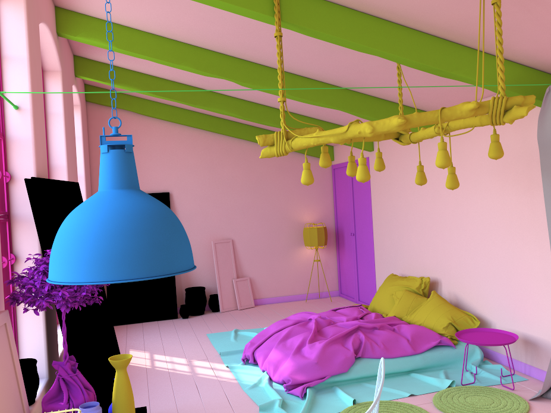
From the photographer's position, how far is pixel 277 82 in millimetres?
6214

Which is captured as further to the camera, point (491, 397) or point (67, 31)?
point (67, 31)

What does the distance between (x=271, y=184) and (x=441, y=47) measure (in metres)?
5.77

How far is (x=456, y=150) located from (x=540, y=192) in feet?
4.66

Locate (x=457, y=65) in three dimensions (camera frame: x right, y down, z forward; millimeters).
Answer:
(1572, -1223, 4552)

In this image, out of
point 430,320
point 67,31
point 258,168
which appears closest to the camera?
point 67,31

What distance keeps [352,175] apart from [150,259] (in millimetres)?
2820

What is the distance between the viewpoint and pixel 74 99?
797 centimetres

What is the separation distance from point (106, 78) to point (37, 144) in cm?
374

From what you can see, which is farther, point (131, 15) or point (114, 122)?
point (114, 122)

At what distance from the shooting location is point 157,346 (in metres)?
7.38

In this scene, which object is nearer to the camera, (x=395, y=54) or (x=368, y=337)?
(x=395, y=54)

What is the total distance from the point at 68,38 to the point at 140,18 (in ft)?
2.96

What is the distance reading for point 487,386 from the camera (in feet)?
16.9

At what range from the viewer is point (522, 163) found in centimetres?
532

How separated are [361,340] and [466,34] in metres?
3.24

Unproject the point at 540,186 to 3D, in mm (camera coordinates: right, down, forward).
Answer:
(2565, -195, 5099)

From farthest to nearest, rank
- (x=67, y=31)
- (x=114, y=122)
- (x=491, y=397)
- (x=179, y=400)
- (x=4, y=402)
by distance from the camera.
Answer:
(x=114, y=122) → (x=67, y=31) → (x=179, y=400) → (x=491, y=397) → (x=4, y=402)

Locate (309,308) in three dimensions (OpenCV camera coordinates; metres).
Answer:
(0.61, 1.81, 9.33)

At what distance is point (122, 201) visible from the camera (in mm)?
1812

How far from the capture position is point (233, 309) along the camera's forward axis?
9.55m

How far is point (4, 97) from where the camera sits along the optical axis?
351cm

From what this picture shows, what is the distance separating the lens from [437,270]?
6.92m
